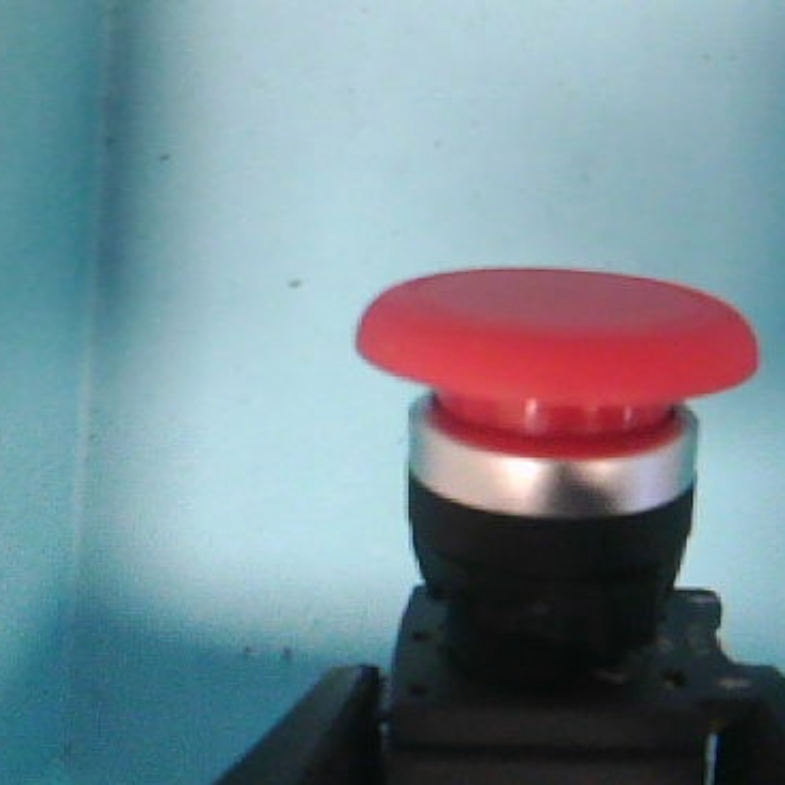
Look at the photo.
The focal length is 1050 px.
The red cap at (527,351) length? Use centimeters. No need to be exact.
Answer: It's about 4 centimeters long.
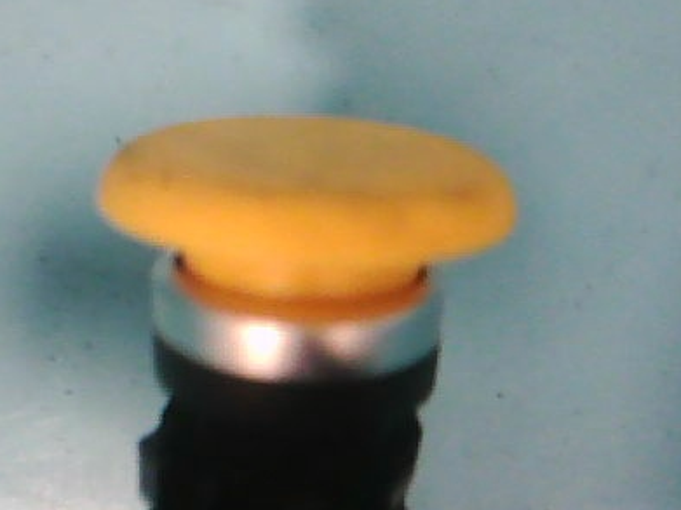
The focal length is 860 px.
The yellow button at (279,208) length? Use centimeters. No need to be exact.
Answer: It's about 4 centimeters long.
